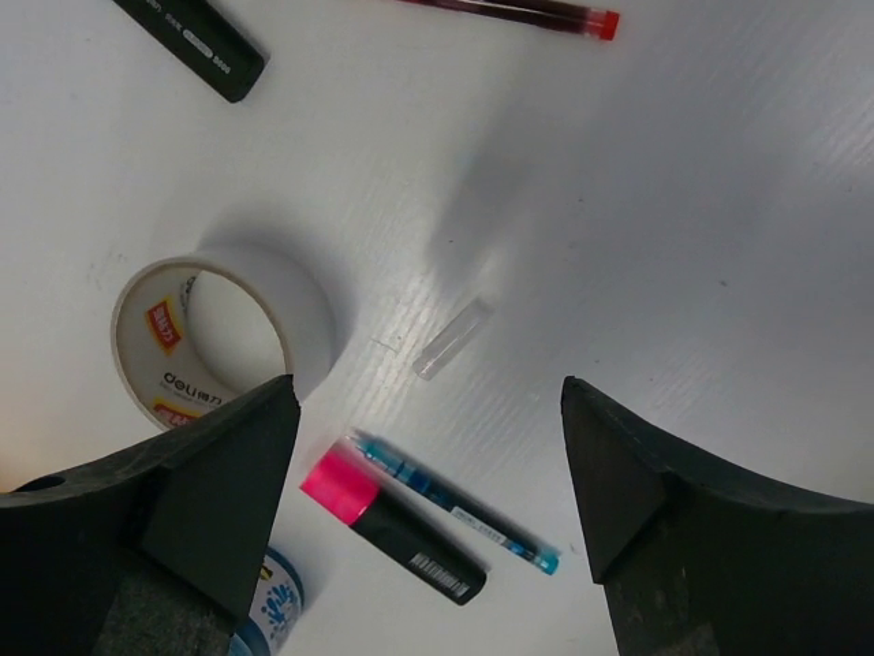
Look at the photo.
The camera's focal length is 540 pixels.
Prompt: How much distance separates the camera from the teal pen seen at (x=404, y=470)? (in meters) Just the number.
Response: 0.263

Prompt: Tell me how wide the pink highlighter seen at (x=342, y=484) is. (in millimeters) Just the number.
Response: 25

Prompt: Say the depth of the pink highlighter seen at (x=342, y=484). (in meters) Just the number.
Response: 0.262

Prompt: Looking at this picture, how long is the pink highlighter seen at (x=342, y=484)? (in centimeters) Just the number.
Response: 10.3

